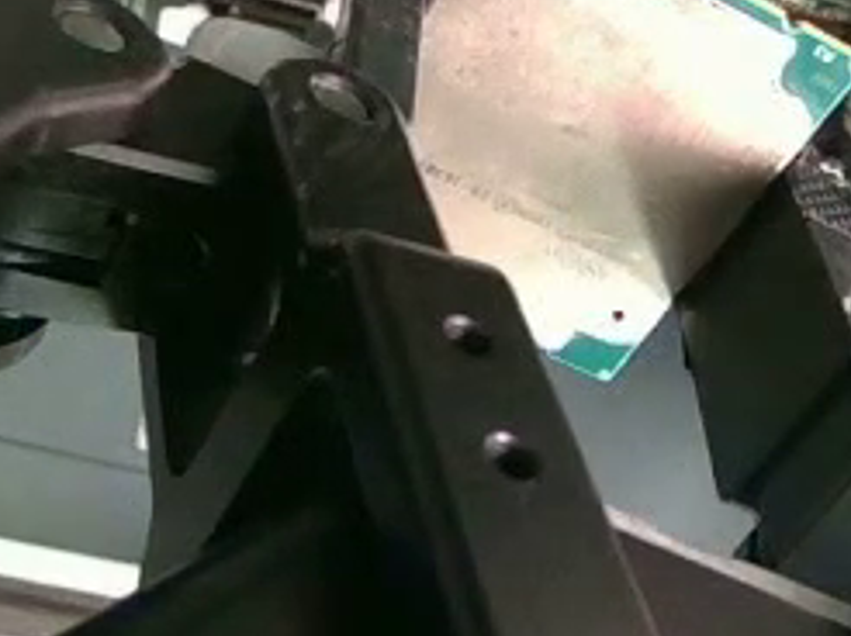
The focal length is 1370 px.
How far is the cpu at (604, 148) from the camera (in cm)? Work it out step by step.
Real size ≈ 3.9 cm
Edges: (420, 45), (734, 221)
Apparent size = √((734 − 420)² + (221 − 45)²) = 360 px
Distance = focal length × real size ÷ apparent size = 1370 × 3.9 ÷ 360 = 14.8 cm
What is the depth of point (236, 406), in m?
0.102
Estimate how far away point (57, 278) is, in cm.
10.7
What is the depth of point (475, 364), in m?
0.085
